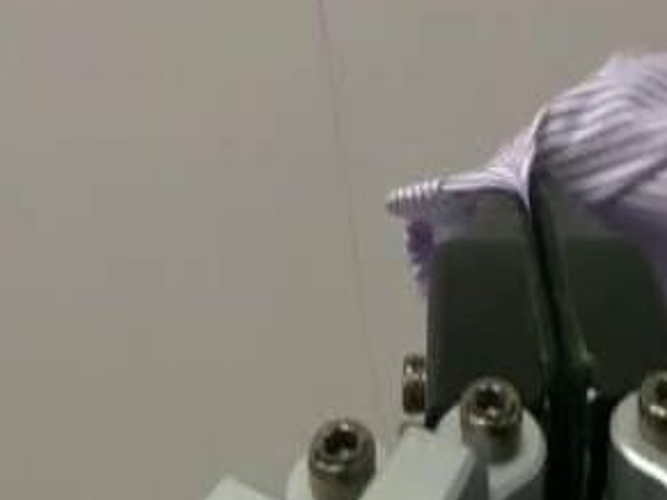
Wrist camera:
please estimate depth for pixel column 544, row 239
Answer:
about 12.6 cm
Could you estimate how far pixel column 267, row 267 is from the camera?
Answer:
about 49.3 cm
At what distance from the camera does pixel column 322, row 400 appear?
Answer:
about 49.4 cm
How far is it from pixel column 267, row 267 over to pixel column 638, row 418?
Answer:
about 41.0 cm
